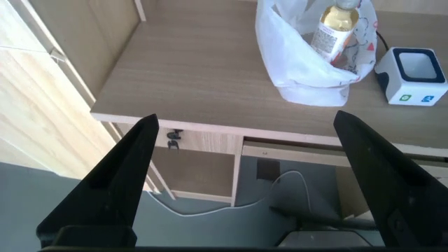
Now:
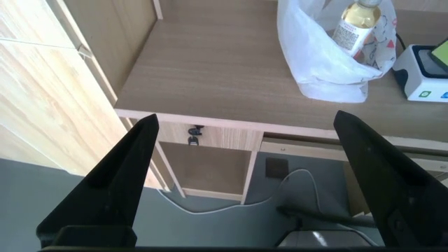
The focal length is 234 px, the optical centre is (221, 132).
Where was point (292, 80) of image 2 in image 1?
[271, 84]
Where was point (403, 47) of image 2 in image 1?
[386, 49]
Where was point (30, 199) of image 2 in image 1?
[19, 202]
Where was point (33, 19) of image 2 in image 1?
[0, 22]
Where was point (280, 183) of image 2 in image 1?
[271, 185]
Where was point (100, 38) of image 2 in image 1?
[75, 41]
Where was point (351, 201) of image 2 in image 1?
[342, 204]
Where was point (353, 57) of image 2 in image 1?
[332, 60]
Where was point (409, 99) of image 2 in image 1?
[390, 102]
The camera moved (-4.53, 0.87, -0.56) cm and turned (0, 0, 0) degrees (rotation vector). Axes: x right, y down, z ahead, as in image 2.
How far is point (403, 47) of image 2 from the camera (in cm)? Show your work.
In image 1: (386, 49)
Lens distortion: small
With the camera's turn undone = (386, 49) rotated by (0, 0, 0) degrees = (386, 49)
Disparity in x = 386 - 403 = -17 px
Pixels from centre = 386 - 221 = 165 px
Depth = (focal length * move right - pixels from centre * move ahead) / disparity = (234 * (-4.53) - 165 * (-0.56)) / (-17) = (-1060.02 - (-92.4)) / (-17) = -967.62 / (-17) = 56.9 cm
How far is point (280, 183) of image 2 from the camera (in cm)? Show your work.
In image 1: (271, 185)
Lens distortion: small
With the camera's turn undone = (271, 185) rotated by (0, 0, 0) degrees = (271, 185)
Disparity in x = 271 - 280 = -9 px, too small to triangulate
Estimated depth: about 112.8 cm
